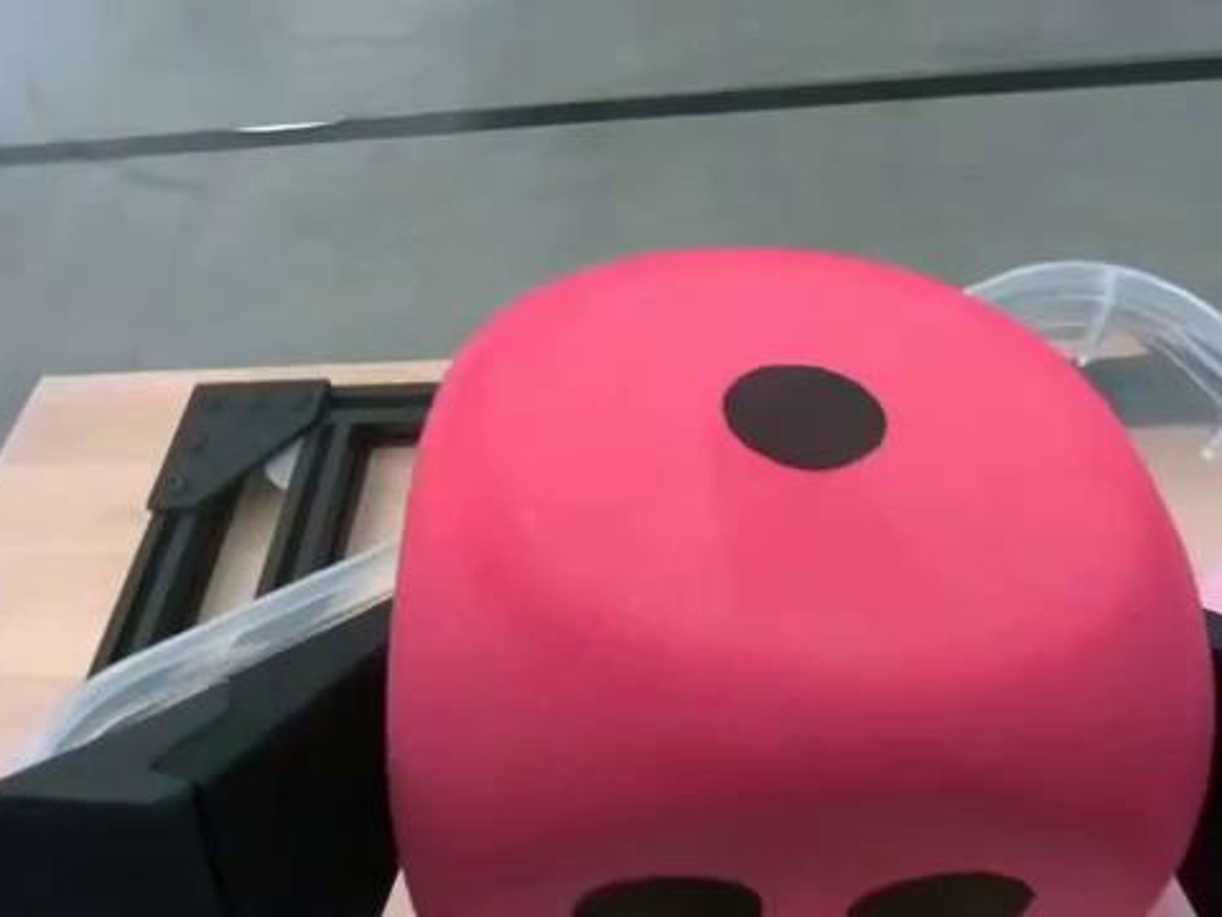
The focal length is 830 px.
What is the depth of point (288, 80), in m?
1.99
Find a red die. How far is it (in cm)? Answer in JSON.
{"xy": [800, 587], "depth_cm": 7.2}
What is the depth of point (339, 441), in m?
0.34
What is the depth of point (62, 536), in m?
0.34
